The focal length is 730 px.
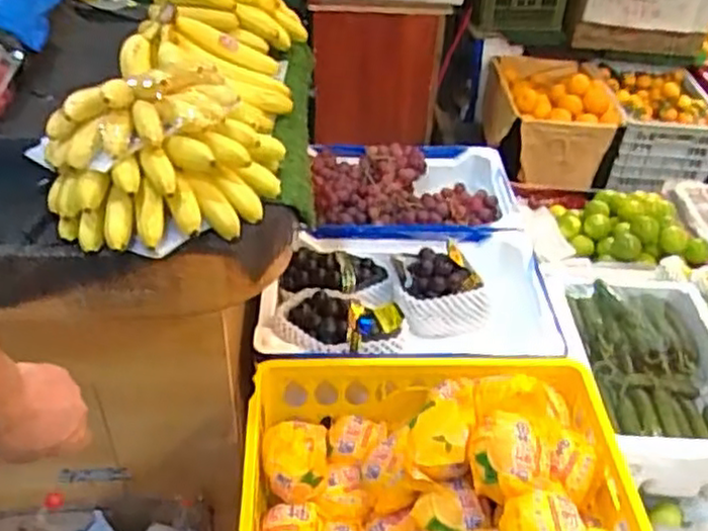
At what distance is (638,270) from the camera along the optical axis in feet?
5.234

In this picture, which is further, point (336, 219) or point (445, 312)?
point (336, 219)

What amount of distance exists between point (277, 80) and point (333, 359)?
460mm

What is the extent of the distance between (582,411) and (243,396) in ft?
1.812

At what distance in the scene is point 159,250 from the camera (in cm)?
85.3

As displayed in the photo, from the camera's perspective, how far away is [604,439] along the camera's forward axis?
3.565 ft

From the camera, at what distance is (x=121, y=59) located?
106.3cm

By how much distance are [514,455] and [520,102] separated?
157.1 centimetres

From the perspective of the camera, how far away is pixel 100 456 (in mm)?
1263

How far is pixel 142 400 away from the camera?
1.150 metres

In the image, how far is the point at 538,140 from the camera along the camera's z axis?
7.433ft

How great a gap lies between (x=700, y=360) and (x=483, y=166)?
2.397ft

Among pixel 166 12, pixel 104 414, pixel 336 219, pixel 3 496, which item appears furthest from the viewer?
pixel 336 219

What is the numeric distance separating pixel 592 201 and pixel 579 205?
2.03 inches

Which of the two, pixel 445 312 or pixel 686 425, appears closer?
pixel 686 425

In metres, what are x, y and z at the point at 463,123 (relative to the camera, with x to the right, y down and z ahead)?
(0.423, -0.545, 2.802)

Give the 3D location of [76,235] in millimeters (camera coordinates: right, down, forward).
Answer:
(-328, -36, 871)

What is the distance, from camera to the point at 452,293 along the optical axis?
1.414 metres

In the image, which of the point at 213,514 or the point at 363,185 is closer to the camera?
the point at 213,514

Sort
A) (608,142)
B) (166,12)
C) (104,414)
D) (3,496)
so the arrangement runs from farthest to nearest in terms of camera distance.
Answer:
(608,142) → (3,496) → (104,414) → (166,12)

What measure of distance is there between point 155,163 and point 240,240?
5.31 inches

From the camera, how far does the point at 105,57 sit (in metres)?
1.107

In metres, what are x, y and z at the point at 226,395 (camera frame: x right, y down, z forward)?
(-0.202, 0.206, 1.154)
